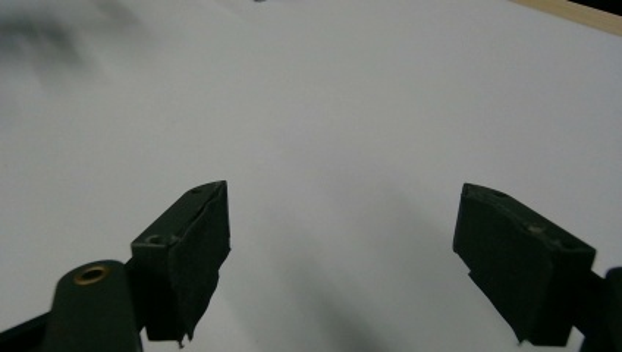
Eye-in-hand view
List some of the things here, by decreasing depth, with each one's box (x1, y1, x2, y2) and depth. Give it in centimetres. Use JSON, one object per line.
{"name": "small dark object", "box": [453, 185, 622, 352], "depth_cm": 8.9}
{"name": "small dark object", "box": [0, 182, 230, 352], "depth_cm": 8.3}

